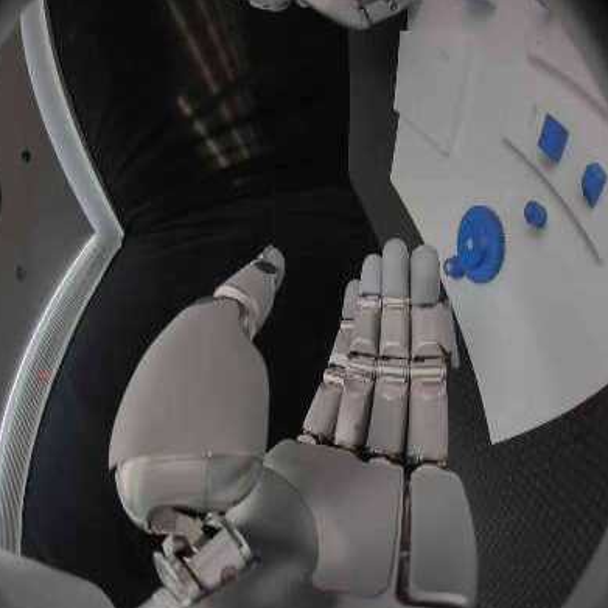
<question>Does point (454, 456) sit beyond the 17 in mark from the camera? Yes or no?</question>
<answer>No.</answer>
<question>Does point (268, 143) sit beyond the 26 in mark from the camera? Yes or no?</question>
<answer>Yes.</answer>
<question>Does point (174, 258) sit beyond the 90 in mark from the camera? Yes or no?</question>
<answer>No.</answer>
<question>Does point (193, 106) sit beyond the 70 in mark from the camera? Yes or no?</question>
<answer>No.</answer>
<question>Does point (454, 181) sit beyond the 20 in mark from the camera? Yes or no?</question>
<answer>No.</answer>
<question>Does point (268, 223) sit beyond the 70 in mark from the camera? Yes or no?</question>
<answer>No.</answer>
